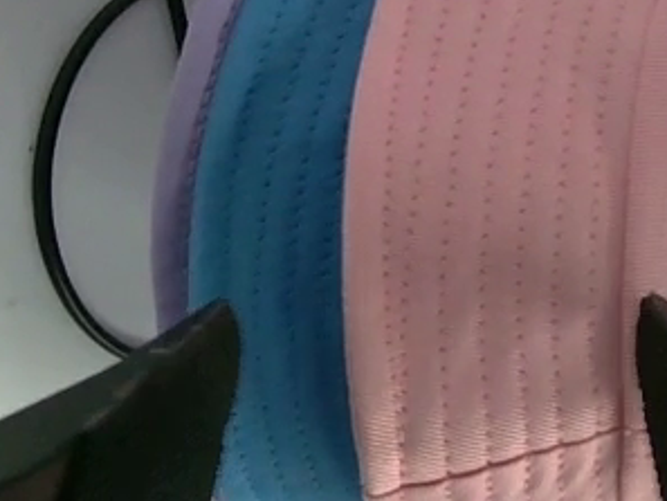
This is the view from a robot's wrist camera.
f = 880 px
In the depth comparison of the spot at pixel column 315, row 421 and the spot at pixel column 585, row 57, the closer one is the spot at pixel column 585, row 57.
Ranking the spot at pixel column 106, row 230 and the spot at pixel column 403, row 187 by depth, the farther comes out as the spot at pixel column 106, row 230.
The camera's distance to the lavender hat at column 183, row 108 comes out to 7.1 inches.
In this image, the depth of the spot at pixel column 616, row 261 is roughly 6.0 inches.
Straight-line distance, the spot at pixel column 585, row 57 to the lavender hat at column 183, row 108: 3.2 inches.
